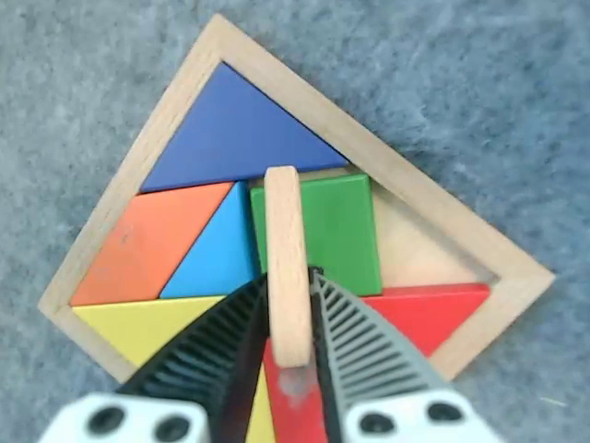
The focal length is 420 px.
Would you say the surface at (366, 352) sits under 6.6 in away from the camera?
Yes.
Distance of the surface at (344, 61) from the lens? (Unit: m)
Approx. 0.123 m.
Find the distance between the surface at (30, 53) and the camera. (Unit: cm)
Approx. 14.8 cm.
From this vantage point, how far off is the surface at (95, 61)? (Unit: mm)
Approx. 142 mm.
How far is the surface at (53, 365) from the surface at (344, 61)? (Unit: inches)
Approx. 6.3 in.
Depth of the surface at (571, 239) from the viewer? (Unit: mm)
Approx. 115 mm.
